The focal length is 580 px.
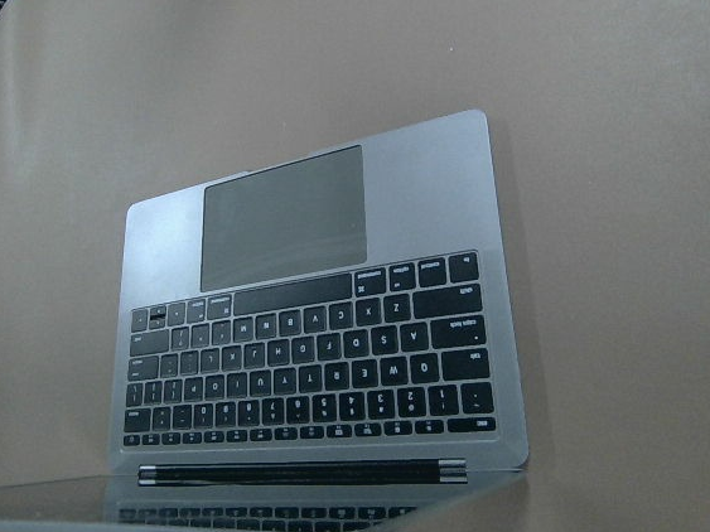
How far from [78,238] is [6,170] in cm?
15.7

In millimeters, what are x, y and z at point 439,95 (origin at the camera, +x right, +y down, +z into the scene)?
(56, -114, 387)

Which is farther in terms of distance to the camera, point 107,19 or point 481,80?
point 107,19

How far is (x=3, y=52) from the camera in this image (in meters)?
0.650

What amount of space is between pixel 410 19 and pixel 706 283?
10.11 inches

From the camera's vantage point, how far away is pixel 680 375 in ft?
0.955

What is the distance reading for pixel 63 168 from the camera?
1.805 feet

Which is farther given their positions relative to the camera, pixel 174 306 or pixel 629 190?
pixel 174 306

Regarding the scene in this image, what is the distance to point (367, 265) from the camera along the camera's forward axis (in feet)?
1.214

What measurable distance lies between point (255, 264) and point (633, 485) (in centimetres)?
26.2

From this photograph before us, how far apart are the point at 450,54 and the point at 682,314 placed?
215 mm

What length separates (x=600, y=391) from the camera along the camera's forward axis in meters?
0.305

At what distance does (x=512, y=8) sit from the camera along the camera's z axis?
0.378m

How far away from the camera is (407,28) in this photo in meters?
0.410

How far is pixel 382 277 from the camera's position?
0.363 metres

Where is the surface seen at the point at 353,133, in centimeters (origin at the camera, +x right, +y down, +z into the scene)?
(-0.1, -9.4, 41.0)

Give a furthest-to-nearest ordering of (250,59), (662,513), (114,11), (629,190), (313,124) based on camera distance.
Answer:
(114,11) → (250,59) → (313,124) → (629,190) → (662,513)

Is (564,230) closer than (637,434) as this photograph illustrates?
No

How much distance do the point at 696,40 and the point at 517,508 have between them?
27.2 cm

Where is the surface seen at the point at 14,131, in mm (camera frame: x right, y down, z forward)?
(-362, -143, 603)

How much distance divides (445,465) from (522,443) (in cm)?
4.4

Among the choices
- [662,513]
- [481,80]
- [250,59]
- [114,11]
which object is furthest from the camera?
[114,11]

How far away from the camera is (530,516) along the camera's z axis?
305 mm
